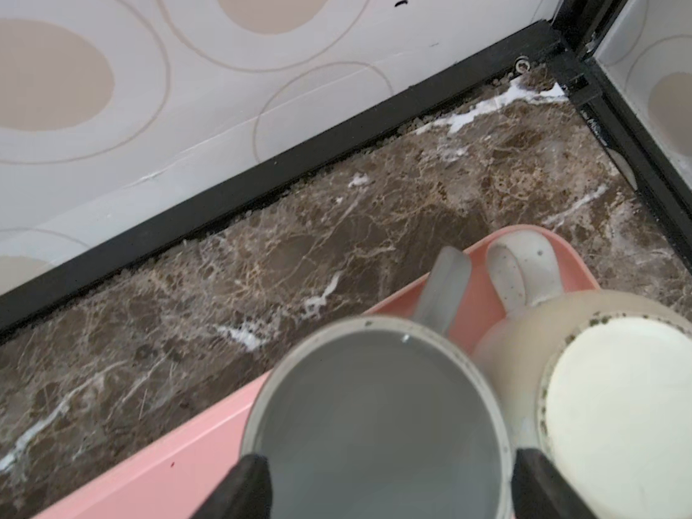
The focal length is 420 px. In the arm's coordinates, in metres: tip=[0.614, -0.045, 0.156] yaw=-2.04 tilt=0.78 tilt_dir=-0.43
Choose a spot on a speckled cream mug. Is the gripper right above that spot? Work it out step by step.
Speckled cream mug: pixel (640, 435)
Spot straight below the gripper: (391, 455)
Offset right in the picture ~ 0.077 m
Offset up in the picture ~ 0.002 m
Picture right, in the arm's axes = (cos(yaw), sin(yaw)) = (cos(-2.04), sin(-2.04)) = (-0.452, -0.892)
Picture up, in the arm's axes = (-sin(yaw), cos(yaw)) = (0.892, -0.452)
Move = offset right * picture right + offset up * picture up = 0.077 * (-0.452, -0.892) + 0.002 * (0.892, -0.452) = (-0.033, -0.070) m
Target = tip + move = (0.614, -0.045) + (-0.033, -0.070) = (0.581, -0.115) m
Length of the move = sqrt((-0.033)**2 + (-0.070)**2) = 0.077 m
Lined up (within 0.02 m)? 0.077 >= 0.02, so no
